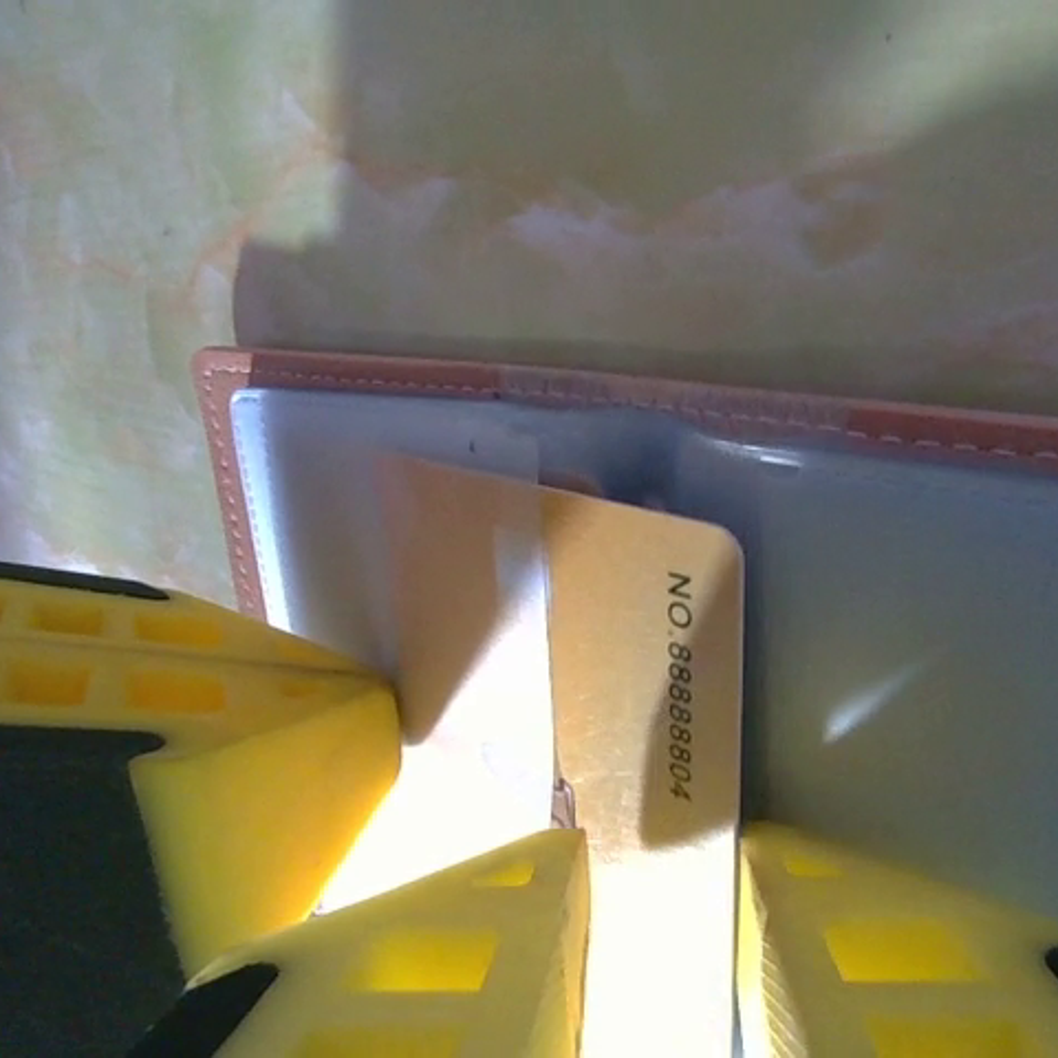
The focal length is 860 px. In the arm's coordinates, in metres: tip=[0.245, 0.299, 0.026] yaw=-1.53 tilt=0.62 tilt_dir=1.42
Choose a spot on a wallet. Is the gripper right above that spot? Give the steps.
Wallet: pixel (1045, 640)
Spot straight below the gripper: (681, 843)
Offset right in the picture ≈ 0.033 m
Offset up in the picture ≈ 0.030 m
Picture right, in the arm's axes = (cos(yaw), sin(yaw)) = (cos(-1.53), sin(-1.53)) = (0.041, -0.999)
Picture up, in the arm's axes = (-sin(yaw), cos(yaw)) = (0.999, 0.041)
Move = offset right · picture right + offset up · picture up = 0.033 · (0.041, -0.999) + 0.030 · (0.999, 0.041) = (0.031, -0.032) m
New position = tip + move = (0.245, 0.299) + (0.031, -0.032) = (0.276, 0.267) m
Length of the move = √(0.031² + (-0.032)²) = 0.045 m
Lined up (within 0.02 m)? 0.045 ≥ 0.02, so no
